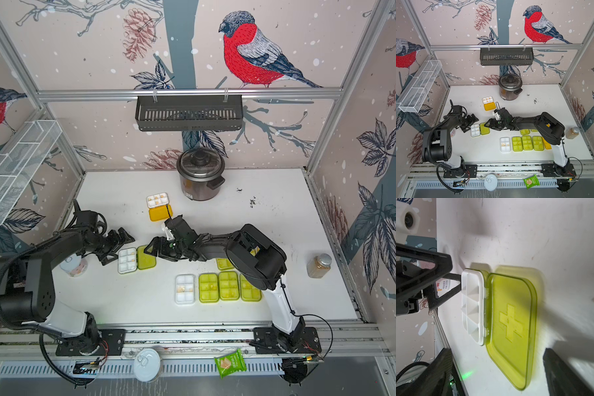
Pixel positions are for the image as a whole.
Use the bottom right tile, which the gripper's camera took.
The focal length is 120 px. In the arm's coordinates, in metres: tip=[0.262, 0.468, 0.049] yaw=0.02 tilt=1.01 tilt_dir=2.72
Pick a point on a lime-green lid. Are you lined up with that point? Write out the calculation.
Lime-green lid: pixel (511, 324)
Going straight down, the gripper lands at: (527, 341)
Gap right in the image ~ -0.021 m
Gap up in the image ~ 0.008 m
Image right, in the arm's axes = (cos(yaw), sin(yaw)) = (cos(0.02), sin(0.02)) = (1.000, 0.020)
Image up, in the arm's axes = (-sin(yaw), cos(yaw)) = (-0.020, 1.000)
Move = gap right * image right + gap up * image up = -0.021 * (1.000, 0.020) + 0.008 * (-0.020, 1.000) = (-0.021, 0.008) m
Goal = tip + move = (0.262, 0.468) + (-0.021, 0.008) = (0.241, 0.476) m
Length of the move = sqrt((-0.021)**2 + 0.008**2) = 0.022 m
Lined up (within 0.02 m)? 0.022 >= 0.02, so no
